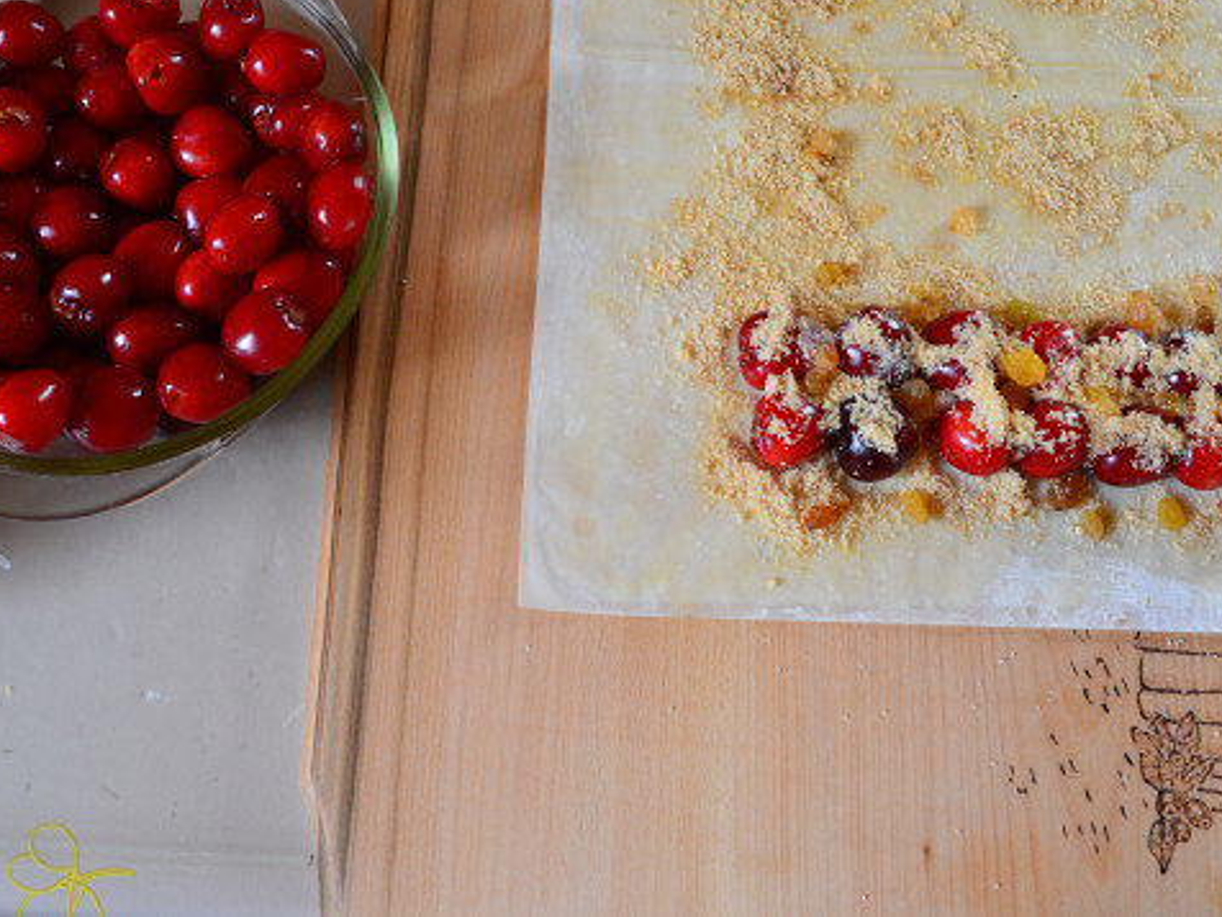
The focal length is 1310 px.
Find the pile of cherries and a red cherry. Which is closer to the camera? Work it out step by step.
Pile of cherries: pixel (1051, 409), depth ≈ 37.5 cm
Red cherry: pixel (150, 335), depth ≈ 34.0 cm
Comparison: 34.0 < 37.5
Closer: red cherry
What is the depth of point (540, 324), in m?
0.40
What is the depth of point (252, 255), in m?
0.34
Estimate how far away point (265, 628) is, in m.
0.38
